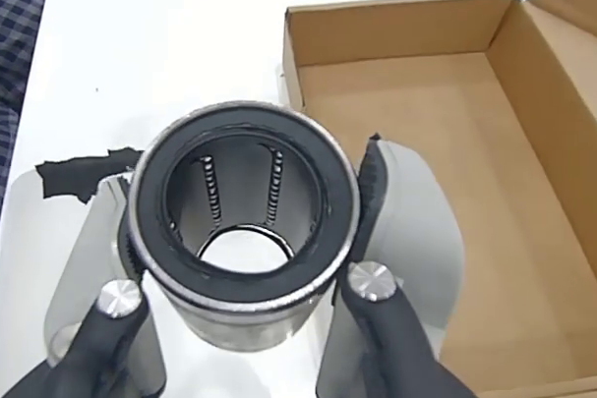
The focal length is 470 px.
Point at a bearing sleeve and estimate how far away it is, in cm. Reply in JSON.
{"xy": [238, 304], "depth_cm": 9.7}
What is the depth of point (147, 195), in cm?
10.8
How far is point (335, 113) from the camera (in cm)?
41.3
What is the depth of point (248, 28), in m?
0.476
